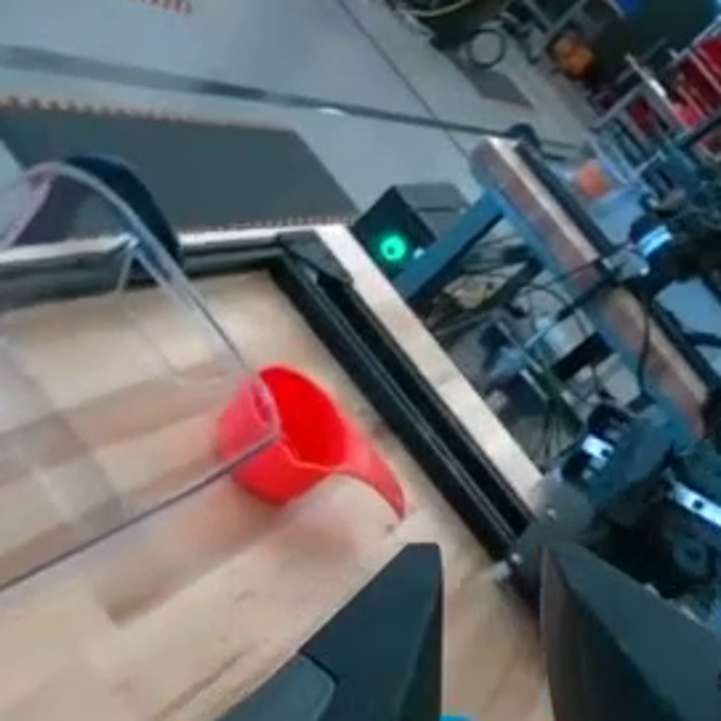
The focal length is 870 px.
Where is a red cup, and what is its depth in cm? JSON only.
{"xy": [320, 450], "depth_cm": 55.9}
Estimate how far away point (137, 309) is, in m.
0.563
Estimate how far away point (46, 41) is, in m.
2.397
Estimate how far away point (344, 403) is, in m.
0.680
